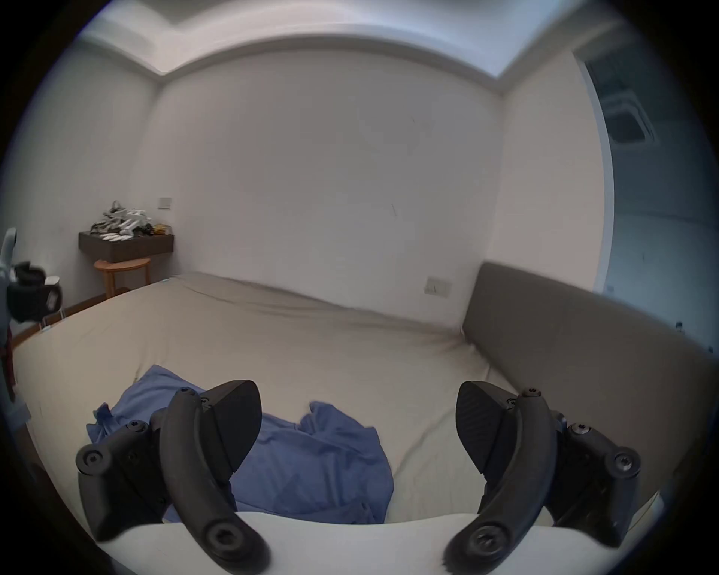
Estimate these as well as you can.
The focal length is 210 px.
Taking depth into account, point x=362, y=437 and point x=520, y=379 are 737 millimetres apart.
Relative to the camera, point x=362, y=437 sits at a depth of 439 millimetres.
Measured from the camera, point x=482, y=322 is 1101 millimetres away.
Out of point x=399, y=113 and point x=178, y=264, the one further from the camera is point x=178, y=264.
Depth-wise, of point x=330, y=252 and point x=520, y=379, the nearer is point x=520, y=379.
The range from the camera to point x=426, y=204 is 1203 millimetres.
